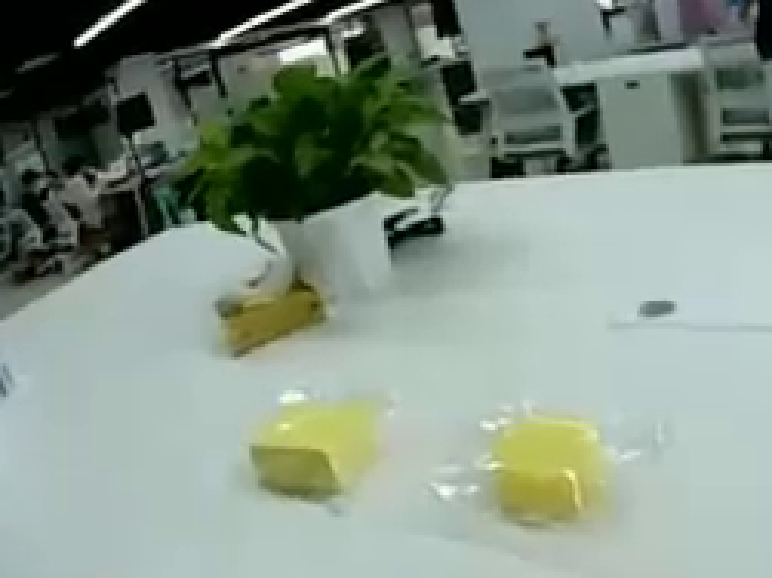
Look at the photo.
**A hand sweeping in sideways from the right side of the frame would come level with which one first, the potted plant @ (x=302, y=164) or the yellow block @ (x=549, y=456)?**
the yellow block

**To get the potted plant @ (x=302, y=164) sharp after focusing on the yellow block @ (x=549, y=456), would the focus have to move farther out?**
yes

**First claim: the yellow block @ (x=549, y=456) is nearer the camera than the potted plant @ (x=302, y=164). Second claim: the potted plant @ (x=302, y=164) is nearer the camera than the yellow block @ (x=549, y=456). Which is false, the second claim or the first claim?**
the second claim

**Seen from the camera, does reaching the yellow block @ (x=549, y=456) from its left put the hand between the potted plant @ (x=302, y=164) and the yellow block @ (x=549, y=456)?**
yes

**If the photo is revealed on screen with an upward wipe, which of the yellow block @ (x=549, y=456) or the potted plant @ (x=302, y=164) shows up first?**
the yellow block

